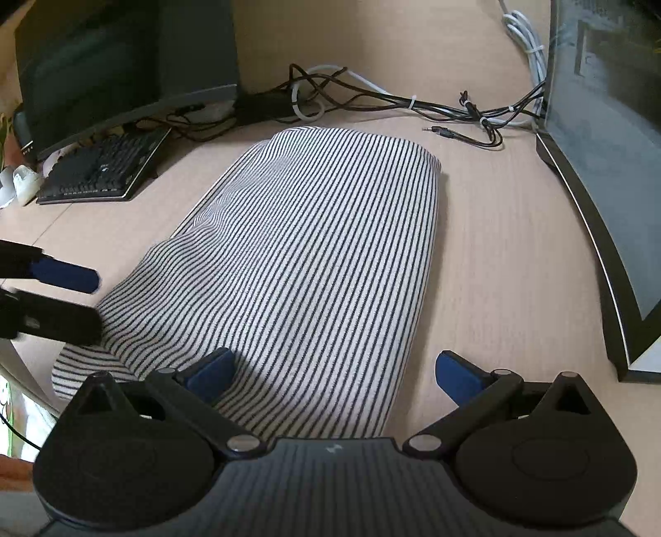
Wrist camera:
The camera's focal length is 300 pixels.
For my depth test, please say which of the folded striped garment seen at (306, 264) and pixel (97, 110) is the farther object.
pixel (97, 110)
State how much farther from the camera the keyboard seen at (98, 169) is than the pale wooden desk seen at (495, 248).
~5.7 inches
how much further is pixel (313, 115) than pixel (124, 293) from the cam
~10.8 inches
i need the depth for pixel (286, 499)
~1.6 inches
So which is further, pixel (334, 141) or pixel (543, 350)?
pixel (334, 141)
